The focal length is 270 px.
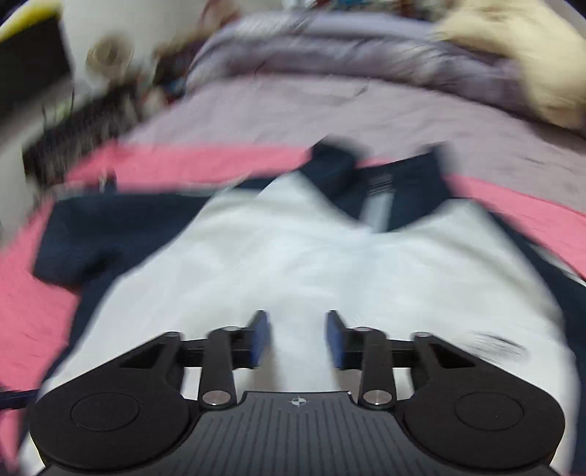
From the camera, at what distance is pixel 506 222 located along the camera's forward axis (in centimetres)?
21.2

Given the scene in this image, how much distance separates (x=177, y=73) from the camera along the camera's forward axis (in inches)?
57.90

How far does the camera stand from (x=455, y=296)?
6.93 inches

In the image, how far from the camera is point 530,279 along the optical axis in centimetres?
15.6

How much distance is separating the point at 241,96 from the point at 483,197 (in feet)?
2.136

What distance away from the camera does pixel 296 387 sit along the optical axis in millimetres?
144

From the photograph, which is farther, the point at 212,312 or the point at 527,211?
the point at 527,211

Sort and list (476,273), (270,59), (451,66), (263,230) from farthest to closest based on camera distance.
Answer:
(270,59), (451,66), (263,230), (476,273)

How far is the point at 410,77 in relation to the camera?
1.881 ft

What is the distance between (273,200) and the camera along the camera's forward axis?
0.271 m

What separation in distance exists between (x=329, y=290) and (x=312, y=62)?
75.0cm

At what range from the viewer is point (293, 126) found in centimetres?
46.5

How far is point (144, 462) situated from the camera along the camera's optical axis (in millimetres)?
32

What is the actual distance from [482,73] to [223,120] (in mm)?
655

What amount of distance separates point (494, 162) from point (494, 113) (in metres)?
0.309

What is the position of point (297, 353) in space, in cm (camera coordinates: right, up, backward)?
(0.0, -6.3, -16.3)

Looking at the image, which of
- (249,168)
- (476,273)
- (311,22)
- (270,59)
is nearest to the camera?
(476,273)

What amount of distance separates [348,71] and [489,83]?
0.393 m

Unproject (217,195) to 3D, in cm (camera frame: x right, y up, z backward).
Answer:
(-8.8, 6.1, -28.8)

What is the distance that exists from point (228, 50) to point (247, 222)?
842 millimetres

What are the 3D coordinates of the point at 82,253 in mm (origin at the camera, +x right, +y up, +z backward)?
(-249, -2, -246)

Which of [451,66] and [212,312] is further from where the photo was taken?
[451,66]

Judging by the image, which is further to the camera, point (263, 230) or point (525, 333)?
point (263, 230)
